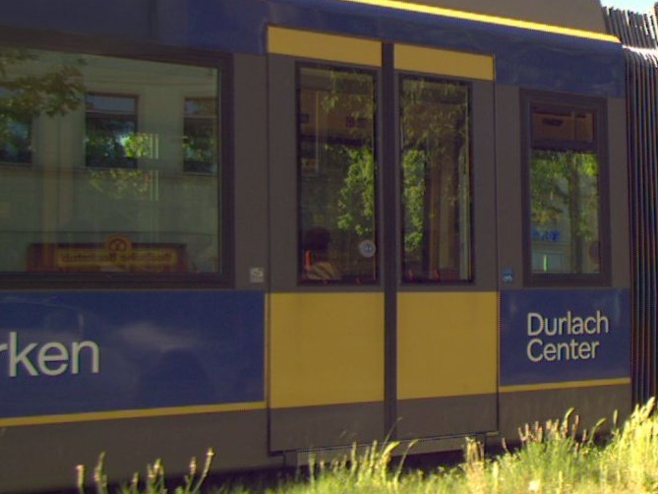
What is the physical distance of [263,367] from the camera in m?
5.57

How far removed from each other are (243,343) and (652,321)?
3029 mm

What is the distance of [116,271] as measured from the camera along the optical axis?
5.26 meters

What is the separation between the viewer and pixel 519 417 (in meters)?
6.16

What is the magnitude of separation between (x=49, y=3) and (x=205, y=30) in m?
0.80

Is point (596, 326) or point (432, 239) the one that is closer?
point (432, 239)

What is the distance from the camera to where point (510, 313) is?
20.4 feet

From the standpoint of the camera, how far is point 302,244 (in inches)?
223

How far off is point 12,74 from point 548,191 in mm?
3909

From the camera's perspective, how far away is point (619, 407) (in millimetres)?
6011

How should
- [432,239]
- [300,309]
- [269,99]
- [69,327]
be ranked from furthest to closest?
1. [269,99]
2. [432,239]
3. [300,309]
4. [69,327]

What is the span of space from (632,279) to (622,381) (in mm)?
695

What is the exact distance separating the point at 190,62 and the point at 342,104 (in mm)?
3012

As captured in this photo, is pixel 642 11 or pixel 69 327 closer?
pixel 69 327

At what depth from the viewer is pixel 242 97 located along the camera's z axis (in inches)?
313

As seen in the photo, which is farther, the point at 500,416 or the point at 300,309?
the point at 500,416

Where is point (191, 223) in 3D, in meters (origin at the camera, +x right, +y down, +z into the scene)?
(-0.73, -0.12, 5.40)

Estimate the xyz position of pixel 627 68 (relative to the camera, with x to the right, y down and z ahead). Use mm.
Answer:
(2126, -1227, 6699)

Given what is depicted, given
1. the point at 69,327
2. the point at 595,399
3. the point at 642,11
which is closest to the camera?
the point at 69,327

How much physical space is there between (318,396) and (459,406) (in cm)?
95

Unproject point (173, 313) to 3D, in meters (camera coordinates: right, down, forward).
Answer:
(-0.82, 0.35, 5.37)

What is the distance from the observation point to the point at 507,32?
6.33 metres

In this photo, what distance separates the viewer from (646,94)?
22.1 ft
